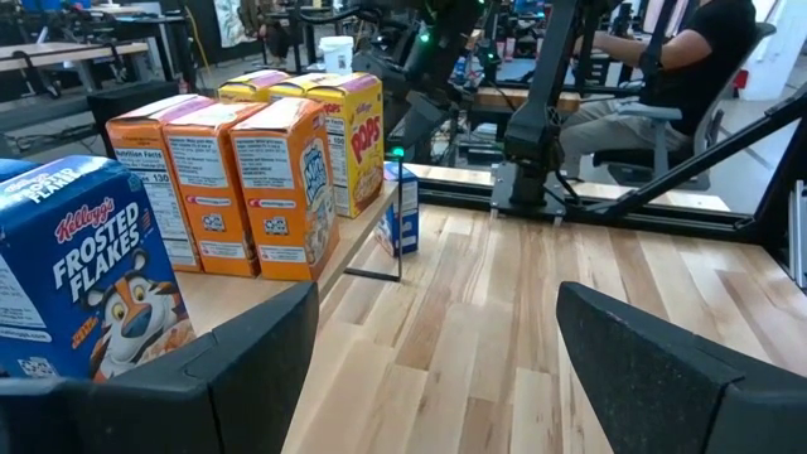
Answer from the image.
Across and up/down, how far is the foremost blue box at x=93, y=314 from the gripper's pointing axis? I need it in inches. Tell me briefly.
Go 6.1 inches to the left and 1.8 inches down.
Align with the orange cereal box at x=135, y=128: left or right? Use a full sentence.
To center on the orange cereal box at x=135, y=128, the arm must translate left.
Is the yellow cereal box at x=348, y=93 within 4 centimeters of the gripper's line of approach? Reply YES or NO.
NO
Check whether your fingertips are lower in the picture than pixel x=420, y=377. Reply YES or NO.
NO.
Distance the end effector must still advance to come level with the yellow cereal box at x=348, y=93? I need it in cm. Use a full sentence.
For the fingertips to be even with the yellow cereal box at x=348, y=93, the arm must advance 26.7 centimeters.
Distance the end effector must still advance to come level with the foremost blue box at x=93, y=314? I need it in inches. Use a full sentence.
Along the tool axis, the foremost blue box at x=93, y=314 sits beyond the tool tip by 2.5 inches.
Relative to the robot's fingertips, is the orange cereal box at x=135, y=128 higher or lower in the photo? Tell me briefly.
The orange cereal box at x=135, y=128 is higher in the photo.
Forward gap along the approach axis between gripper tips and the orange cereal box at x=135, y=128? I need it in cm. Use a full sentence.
The gripper's remaining advance to be level with the orange cereal box at x=135, y=128 is 17.7 centimeters.
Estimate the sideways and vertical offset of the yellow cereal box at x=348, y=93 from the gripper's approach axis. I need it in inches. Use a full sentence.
It's 2.3 inches to the left and 1.8 inches up in the gripper's frame.
